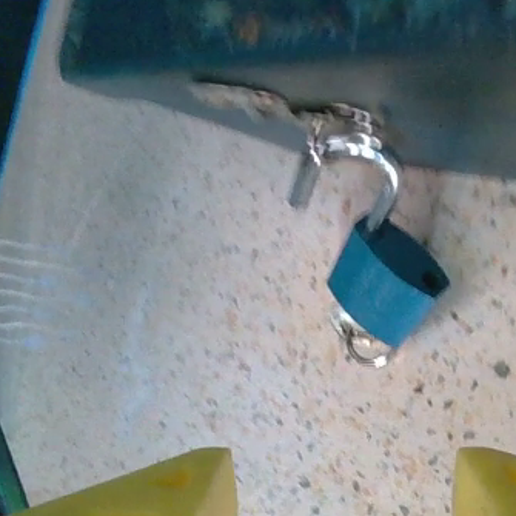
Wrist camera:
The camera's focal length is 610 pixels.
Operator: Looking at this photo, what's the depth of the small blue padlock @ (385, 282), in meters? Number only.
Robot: 0.127
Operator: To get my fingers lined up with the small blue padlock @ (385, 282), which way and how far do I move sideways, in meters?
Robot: right by 0.009
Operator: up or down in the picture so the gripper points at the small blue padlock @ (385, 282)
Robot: up
